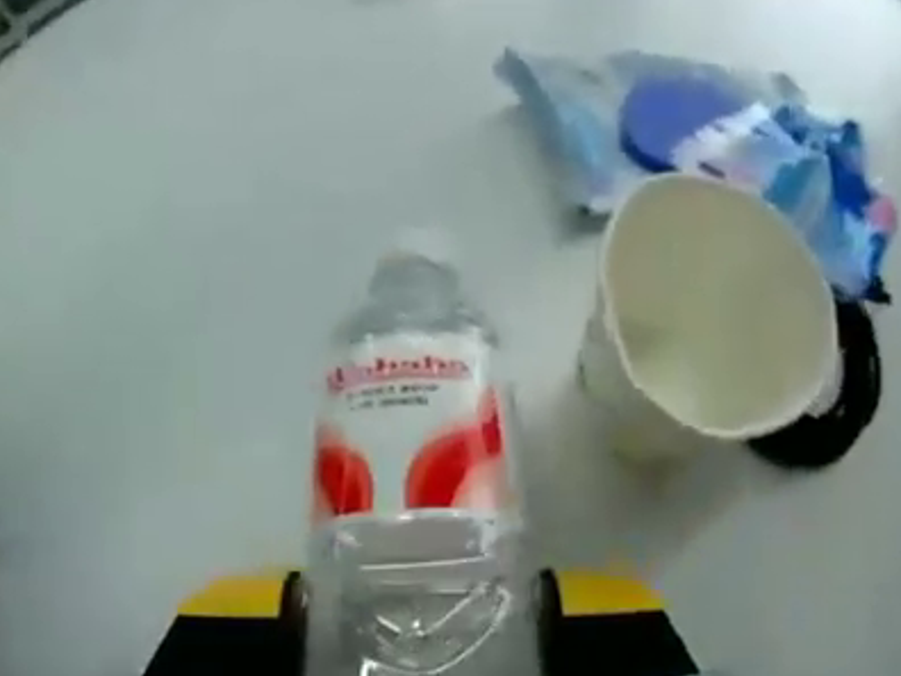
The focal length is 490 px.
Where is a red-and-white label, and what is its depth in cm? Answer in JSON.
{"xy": [412, 426], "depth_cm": 10.2}
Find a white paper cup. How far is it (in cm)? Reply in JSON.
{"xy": [711, 328], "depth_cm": 13.8}
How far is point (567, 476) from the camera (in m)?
0.163
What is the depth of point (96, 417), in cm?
19.5
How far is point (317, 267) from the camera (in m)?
0.209
